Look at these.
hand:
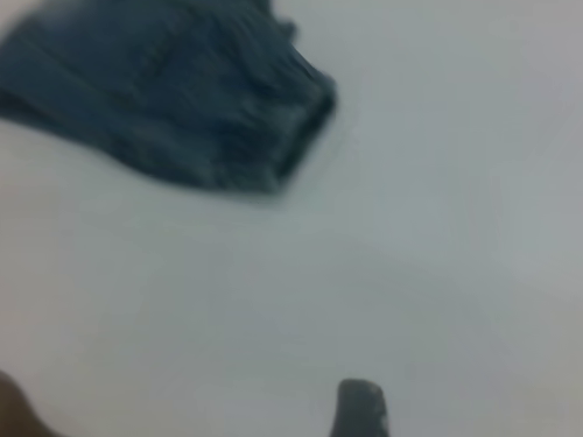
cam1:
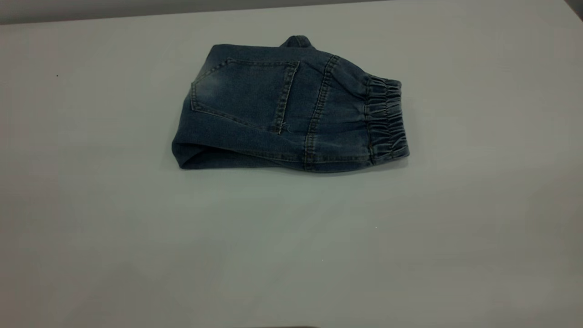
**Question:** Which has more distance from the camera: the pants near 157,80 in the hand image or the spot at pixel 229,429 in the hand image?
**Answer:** The pants near 157,80 in the hand image

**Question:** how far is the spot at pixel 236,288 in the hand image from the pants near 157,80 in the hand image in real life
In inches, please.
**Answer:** 7.6 inches

